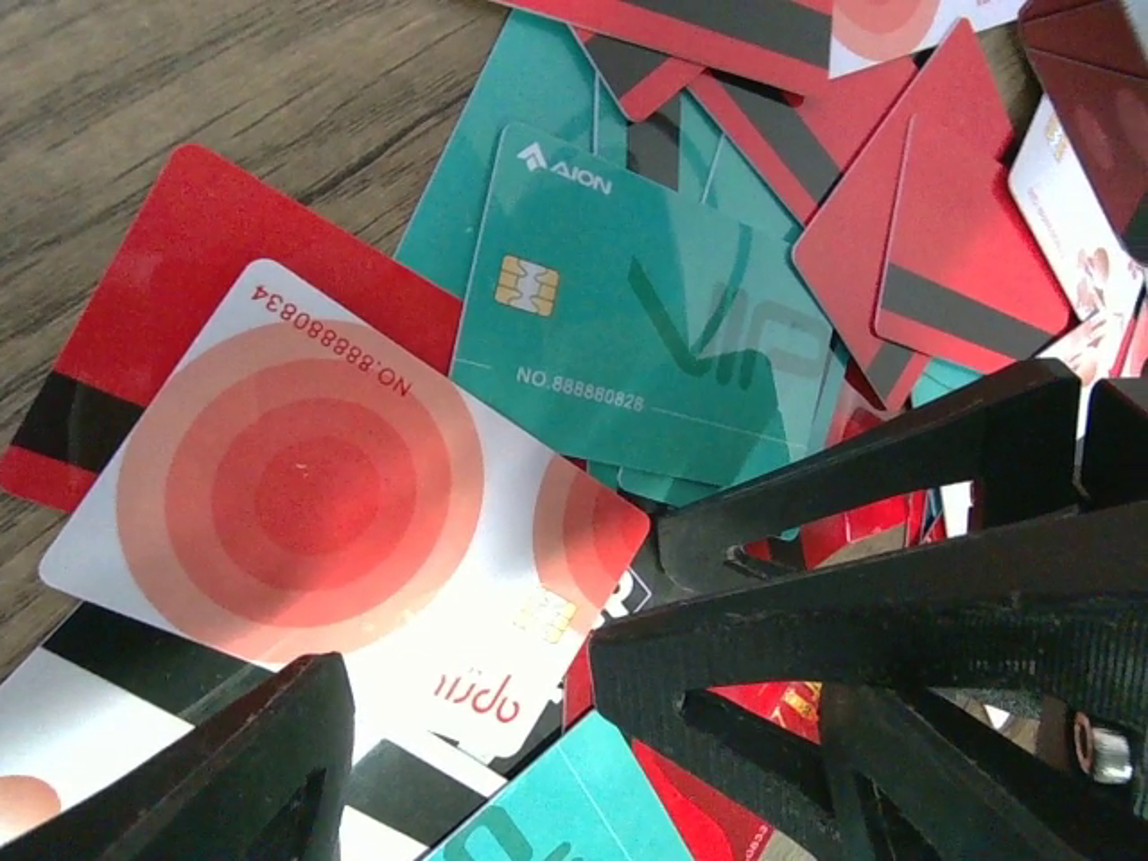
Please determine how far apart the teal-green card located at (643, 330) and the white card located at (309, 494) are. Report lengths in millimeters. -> 67 millimeters
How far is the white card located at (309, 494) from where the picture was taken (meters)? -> 0.110 meters
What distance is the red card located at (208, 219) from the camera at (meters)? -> 0.100 meters
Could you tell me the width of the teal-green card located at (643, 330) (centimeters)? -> 5.4 centimeters
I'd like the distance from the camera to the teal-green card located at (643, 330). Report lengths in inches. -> 5.3 inches
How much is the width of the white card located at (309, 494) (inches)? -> 2.1 inches
